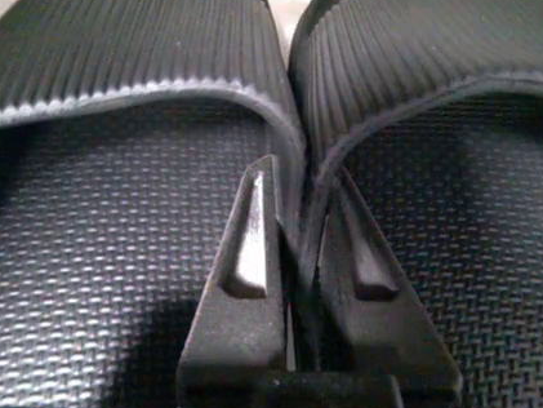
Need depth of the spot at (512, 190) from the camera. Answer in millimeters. 154 millimeters
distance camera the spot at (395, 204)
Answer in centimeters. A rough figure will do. 15 centimeters
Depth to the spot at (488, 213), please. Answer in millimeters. 149 millimeters
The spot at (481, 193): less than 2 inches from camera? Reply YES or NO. NO
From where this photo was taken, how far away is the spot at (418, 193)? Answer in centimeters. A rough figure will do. 15 centimeters
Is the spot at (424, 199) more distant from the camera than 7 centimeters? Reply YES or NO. YES
